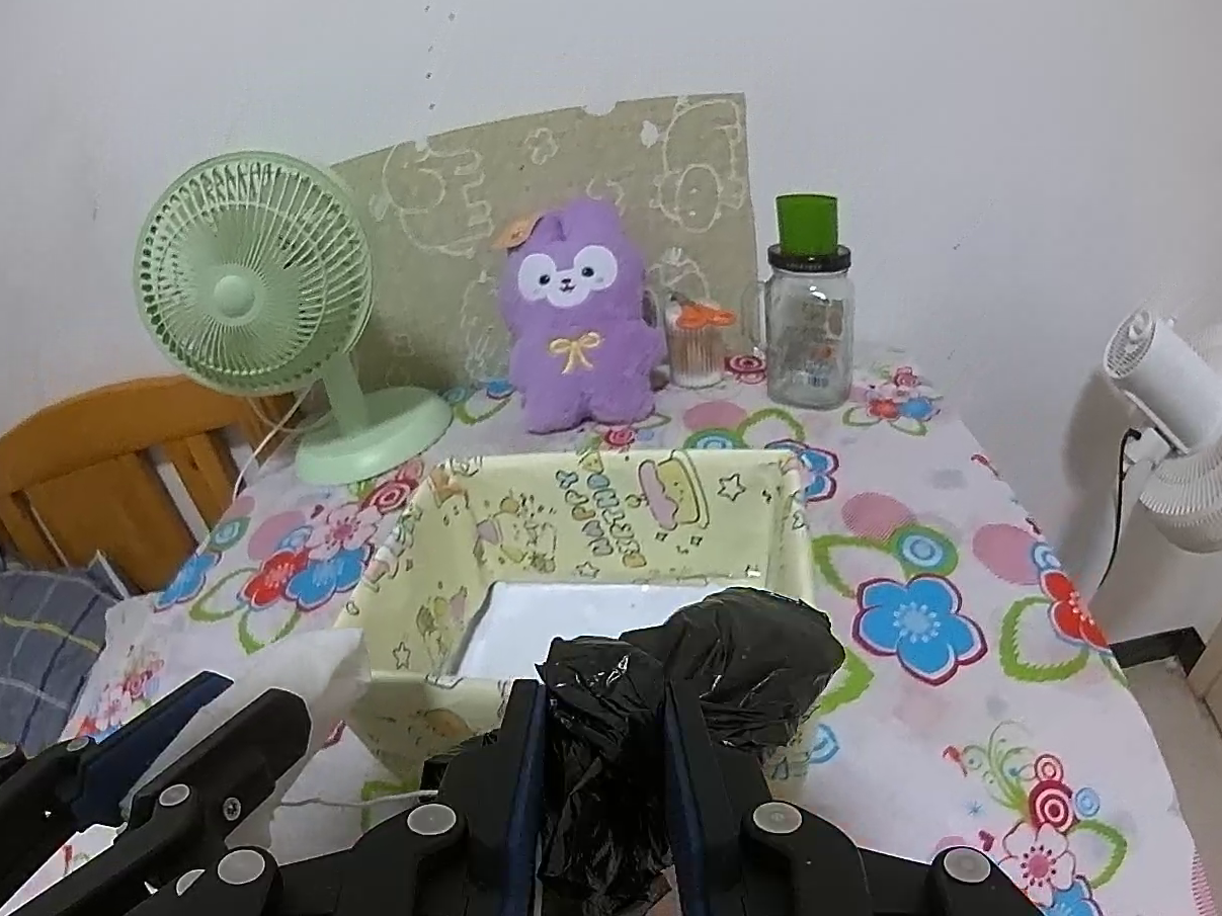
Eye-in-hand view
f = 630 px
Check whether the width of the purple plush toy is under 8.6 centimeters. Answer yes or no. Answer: No
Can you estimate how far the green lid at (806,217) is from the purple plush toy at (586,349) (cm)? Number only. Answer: 21.8
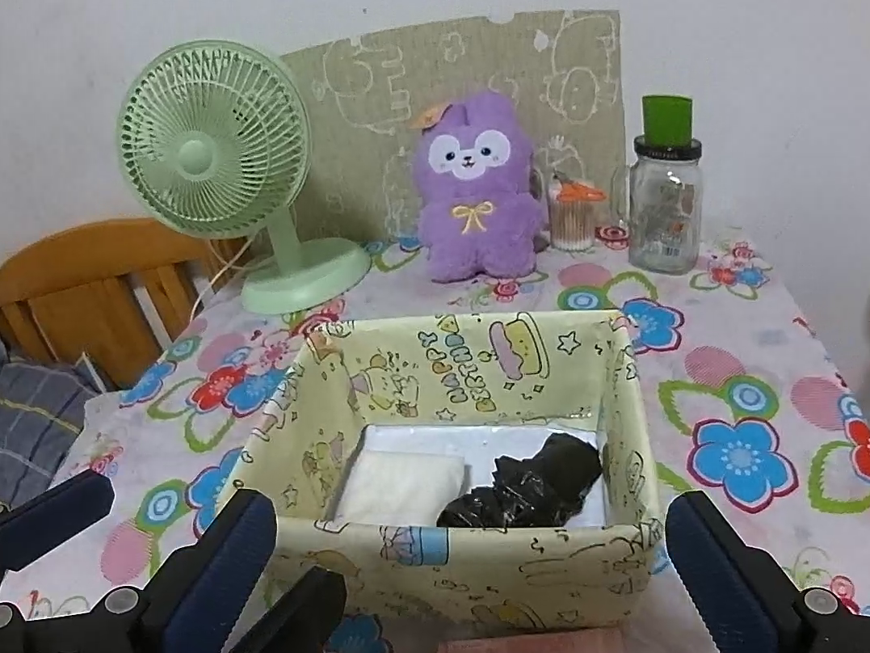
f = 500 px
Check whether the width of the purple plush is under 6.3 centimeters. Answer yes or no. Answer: No
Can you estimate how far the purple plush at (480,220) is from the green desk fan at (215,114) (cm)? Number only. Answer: 28.9
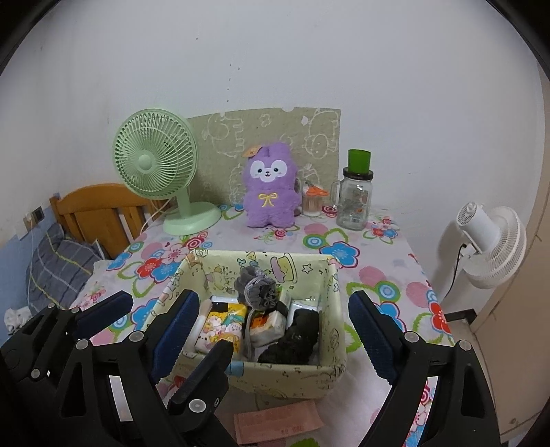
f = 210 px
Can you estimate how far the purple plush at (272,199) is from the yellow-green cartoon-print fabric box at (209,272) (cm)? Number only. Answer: 25.4
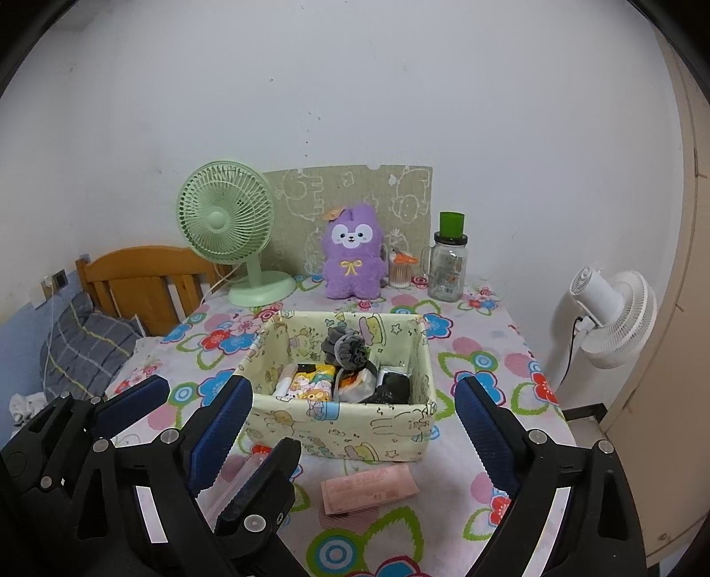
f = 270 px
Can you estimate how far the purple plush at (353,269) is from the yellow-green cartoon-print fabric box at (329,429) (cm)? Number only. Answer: 39.0
